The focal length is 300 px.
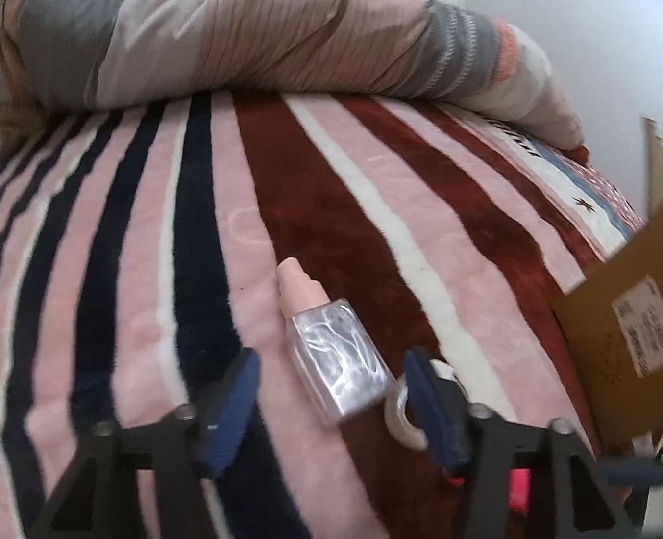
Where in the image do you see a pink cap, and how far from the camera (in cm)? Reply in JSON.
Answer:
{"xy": [301, 289], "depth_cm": 14.9}

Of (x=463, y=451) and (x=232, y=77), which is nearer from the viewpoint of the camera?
(x=463, y=451)

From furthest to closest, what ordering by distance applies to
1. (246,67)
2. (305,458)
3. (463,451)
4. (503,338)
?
(246,67) > (503,338) > (305,458) > (463,451)

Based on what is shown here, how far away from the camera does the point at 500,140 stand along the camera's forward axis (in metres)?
0.43

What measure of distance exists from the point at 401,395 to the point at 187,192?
0.21 metres

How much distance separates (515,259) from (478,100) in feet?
1.37

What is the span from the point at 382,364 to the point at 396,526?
0.267 ft

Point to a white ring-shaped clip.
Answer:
(401, 418)

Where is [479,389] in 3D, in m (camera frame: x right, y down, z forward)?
(0.084, 0.068, 0.146)

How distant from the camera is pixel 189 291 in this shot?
15.9 cm

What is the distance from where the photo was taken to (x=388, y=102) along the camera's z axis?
43.8cm

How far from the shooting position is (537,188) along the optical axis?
326 millimetres

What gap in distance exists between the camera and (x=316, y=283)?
0.507 feet

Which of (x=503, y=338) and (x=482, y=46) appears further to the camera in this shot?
(x=482, y=46)

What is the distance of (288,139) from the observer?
298 millimetres

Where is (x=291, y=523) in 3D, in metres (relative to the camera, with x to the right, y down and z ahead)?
(-0.017, 0.109, 0.095)

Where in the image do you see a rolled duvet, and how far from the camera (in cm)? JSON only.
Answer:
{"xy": [260, 36], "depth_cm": 28.9}

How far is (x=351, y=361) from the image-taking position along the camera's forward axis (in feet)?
0.42

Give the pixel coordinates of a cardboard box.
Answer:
[652, 325]

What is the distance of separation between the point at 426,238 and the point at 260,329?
135 mm

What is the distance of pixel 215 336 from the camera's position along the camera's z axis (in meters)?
0.14
